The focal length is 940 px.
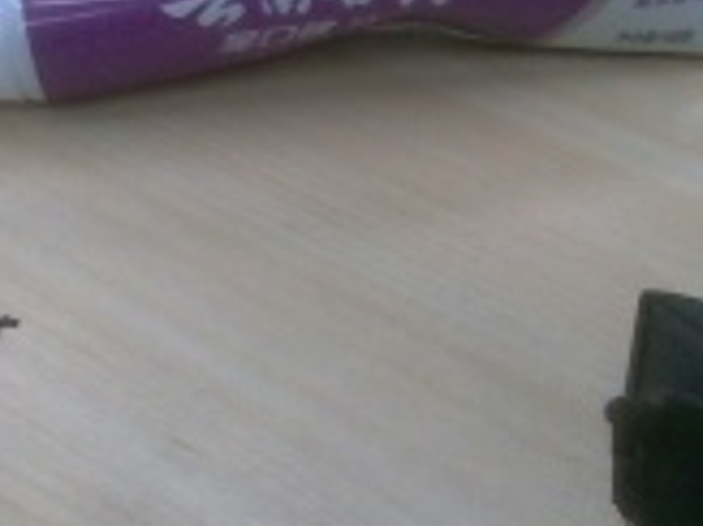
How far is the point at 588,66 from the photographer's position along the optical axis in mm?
206

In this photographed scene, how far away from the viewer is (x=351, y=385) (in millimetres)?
156

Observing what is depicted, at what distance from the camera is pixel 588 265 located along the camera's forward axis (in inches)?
6.93

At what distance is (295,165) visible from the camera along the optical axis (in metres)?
0.183

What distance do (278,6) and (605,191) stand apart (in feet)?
0.233

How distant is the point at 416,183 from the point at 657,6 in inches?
2.29

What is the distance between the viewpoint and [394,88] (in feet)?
0.648

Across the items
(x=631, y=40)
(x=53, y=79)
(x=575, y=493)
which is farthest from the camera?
(x=631, y=40)

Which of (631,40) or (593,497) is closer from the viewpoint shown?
(593,497)

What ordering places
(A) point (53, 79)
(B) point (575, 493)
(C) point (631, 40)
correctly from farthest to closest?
1. (C) point (631, 40)
2. (A) point (53, 79)
3. (B) point (575, 493)

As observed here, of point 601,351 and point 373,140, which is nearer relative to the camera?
point 601,351

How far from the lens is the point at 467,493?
14.8 centimetres

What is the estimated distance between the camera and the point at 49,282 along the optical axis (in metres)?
0.162

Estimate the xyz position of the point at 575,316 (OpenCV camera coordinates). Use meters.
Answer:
(0.038, 0.009, 0.169)

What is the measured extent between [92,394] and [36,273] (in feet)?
0.089

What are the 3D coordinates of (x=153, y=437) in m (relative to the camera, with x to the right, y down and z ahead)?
(-0.032, 0.028, 0.147)

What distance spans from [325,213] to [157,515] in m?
0.065

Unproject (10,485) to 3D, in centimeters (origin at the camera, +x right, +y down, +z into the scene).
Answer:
(-5.3, 3.5, 13.9)

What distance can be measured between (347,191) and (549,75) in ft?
0.178

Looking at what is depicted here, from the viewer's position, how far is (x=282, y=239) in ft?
0.566

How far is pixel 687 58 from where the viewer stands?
209 mm

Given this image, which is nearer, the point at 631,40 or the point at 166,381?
the point at 166,381

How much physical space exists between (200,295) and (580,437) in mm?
67
